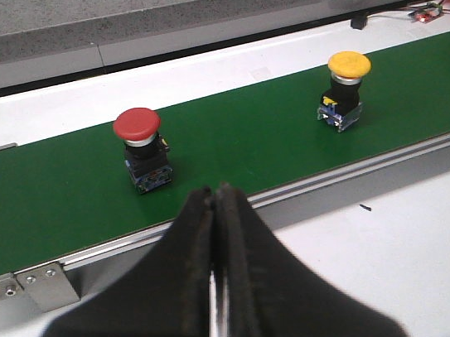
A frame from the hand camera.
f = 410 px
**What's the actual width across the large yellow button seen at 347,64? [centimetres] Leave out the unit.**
3.7

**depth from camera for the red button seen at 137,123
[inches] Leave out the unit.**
13.2

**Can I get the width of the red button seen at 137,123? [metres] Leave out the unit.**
0.039

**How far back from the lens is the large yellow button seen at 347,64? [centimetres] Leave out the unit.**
37.7

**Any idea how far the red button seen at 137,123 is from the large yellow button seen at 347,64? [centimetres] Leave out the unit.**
19.9

